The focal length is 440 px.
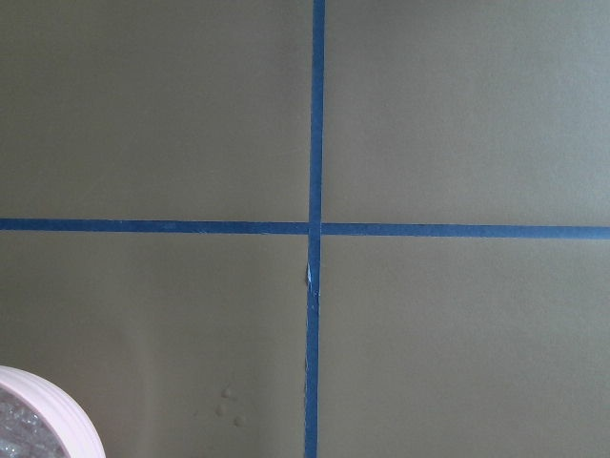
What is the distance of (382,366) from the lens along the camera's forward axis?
35.7 cm

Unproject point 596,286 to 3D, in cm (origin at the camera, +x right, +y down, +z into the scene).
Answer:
(23.7, 4.8, 36.0)

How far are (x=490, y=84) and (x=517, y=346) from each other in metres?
0.219

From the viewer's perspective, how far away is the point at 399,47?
377 millimetres

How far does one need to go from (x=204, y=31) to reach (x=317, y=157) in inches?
5.83

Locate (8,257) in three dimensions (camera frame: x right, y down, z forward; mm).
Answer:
(-249, 25, 367)

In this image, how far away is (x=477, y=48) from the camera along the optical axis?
1.233 feet

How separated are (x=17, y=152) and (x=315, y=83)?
26.0 centimetres

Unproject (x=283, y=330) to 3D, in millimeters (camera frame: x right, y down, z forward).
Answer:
(-18, 84, 360)

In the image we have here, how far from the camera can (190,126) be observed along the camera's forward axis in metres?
0.374

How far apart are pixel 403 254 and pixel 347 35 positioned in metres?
0.193

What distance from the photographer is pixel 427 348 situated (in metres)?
0.357

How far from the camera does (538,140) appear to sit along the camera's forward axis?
1.212 ft

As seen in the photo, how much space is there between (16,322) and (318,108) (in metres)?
0.308

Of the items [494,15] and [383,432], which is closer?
[383,432]

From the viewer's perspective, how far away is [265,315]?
36.1 centimetres

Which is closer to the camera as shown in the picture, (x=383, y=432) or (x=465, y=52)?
(x=383, y=432)

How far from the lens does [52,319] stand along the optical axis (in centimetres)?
36.3

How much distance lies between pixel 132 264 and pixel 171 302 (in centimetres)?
4.5

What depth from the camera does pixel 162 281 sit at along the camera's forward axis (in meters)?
0.364
